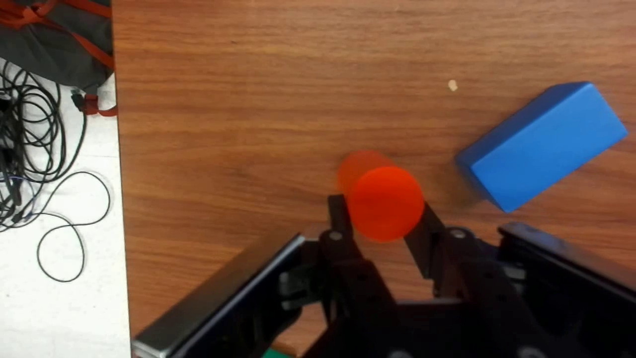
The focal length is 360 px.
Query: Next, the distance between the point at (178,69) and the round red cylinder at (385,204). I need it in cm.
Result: 14.1 cm
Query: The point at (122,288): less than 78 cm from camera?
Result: no
